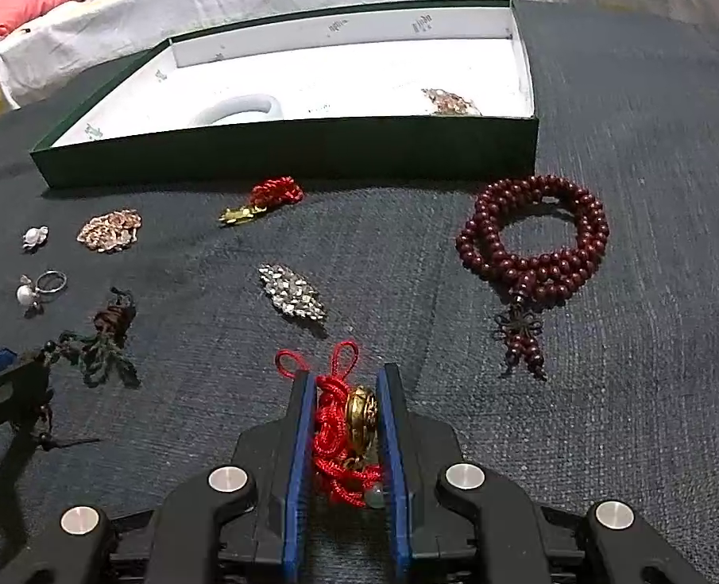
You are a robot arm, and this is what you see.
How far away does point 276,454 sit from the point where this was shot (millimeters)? 83
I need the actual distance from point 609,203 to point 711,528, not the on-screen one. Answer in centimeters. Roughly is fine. 15
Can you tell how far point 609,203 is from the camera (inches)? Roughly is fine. 8
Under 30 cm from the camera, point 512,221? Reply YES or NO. YES
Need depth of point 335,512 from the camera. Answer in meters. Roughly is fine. 0.13
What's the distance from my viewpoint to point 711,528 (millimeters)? 101
